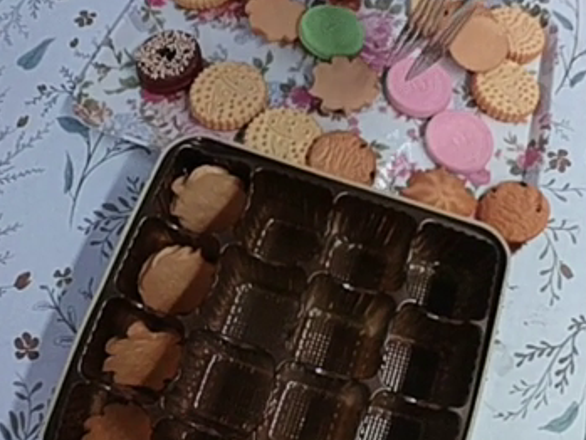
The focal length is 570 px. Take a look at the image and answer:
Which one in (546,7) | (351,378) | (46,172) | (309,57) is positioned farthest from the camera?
(546,7)

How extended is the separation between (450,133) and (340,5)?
128 millimetres

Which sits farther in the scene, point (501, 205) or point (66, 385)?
point (501, 205)

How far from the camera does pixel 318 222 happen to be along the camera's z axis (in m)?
0.30

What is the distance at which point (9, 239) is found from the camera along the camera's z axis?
32.3cm

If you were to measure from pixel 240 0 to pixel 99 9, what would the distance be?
0.11m

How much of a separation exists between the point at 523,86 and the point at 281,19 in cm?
16.8

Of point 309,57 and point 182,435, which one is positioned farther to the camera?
point 309,57

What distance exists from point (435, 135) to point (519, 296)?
4.35 inches

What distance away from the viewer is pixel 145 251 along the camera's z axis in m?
0.28

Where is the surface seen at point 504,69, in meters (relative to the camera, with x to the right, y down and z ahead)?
(0.140, -0.102, 0.357)

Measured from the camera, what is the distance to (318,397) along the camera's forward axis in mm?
281

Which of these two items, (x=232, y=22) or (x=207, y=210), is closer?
(x=207, y=210)

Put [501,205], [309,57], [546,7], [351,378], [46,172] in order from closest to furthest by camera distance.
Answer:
[351,378], [501,205], [46,172], [309,57], [546,7]

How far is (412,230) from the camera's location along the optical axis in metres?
0.28

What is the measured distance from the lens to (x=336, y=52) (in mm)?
356

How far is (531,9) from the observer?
0.40 m

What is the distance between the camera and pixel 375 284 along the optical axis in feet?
1.00

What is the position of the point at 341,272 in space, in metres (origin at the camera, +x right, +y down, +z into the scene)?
(0.026, 0.029, 0.308)

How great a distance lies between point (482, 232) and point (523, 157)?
0.10 m

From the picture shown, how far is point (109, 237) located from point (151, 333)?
0.09m

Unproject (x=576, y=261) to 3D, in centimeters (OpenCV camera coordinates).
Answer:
(17.3, 2.6, 32.0)

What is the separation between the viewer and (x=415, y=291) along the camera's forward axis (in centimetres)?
30.5
